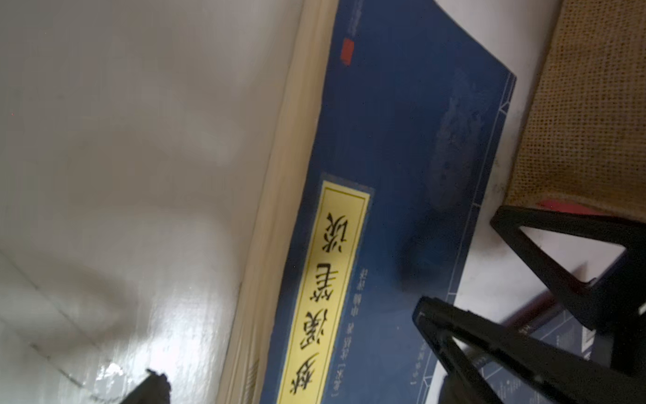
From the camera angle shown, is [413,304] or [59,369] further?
[413,304]

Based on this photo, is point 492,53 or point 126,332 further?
point 492,53

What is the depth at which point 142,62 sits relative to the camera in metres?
0.095

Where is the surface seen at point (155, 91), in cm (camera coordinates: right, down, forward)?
(-5.4, -3.3, 9.8)

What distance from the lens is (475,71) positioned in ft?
0.559

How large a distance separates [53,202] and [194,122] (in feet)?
0.155

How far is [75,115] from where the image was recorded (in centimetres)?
8.8

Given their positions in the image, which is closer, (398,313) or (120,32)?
(120,32)

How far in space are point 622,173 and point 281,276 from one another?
173 millimetres

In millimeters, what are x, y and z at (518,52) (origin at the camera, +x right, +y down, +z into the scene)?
(114, -81, 193)

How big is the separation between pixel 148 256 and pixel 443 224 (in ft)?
0.482

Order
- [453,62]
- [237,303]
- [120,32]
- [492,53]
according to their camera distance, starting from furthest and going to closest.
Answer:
[492,53] → [453,62] → [237,303] → [120,32]

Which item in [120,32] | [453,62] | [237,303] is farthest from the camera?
[453,62]

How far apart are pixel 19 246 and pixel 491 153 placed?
22.0 cm

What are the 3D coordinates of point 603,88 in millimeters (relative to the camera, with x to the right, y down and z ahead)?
(146, -55, 174)

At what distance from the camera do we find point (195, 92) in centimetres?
10.4

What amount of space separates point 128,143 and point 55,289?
4.8 cm

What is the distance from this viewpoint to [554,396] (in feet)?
0.396

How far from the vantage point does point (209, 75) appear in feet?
0.345

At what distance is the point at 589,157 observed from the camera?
0.563ft

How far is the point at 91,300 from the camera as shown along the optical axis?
9.6 centimetres

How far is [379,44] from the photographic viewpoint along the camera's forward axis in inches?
5.19

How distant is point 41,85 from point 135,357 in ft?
0.282
